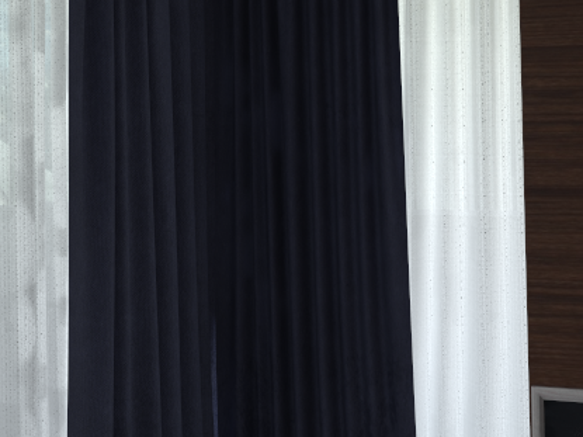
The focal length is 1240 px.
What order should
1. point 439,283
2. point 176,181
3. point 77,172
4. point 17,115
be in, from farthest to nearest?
point 439,283 → point 176,181 → point 77,172 → point 17,115

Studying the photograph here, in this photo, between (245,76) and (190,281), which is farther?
(245,76)

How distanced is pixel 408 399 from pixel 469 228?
1.95 ft

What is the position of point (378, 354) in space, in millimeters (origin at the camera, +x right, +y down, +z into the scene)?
(279, 443, 4241)

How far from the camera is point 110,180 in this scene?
3.39 meters

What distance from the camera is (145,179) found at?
3629 millimetres

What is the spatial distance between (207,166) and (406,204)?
2.25 ft

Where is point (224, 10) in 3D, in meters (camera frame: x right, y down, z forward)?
(-0.23, -0.72, 4.25)

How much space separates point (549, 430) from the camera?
2.66 m

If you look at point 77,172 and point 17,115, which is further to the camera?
point 77,172

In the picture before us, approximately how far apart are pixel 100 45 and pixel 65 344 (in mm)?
813

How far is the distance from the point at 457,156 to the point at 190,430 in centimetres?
125

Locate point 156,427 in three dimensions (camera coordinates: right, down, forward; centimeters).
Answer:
(-40, 61, 372)

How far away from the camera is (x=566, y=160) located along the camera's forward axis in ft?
8.58

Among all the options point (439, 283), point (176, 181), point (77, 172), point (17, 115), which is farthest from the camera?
point (439, 283)

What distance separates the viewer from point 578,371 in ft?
8.69

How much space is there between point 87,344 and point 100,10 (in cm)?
91

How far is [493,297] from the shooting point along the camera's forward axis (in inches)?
165

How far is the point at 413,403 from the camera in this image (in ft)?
13.8

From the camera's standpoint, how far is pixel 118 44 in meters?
3.48

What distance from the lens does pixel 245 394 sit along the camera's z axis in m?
4.35

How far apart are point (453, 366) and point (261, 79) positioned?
3.73 feet
